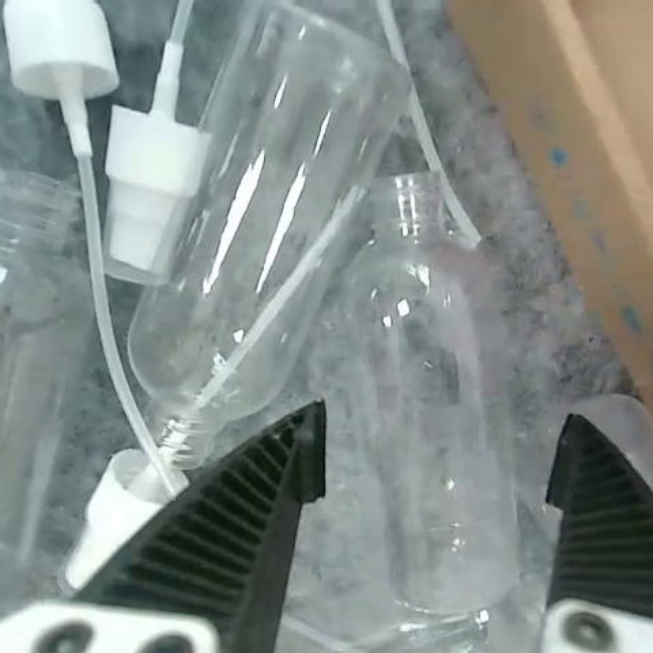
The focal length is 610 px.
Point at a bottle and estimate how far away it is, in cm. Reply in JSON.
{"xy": [12, 298], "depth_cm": 16.5}
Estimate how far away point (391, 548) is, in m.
0.19
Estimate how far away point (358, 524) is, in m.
0.19
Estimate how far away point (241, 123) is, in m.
0.17
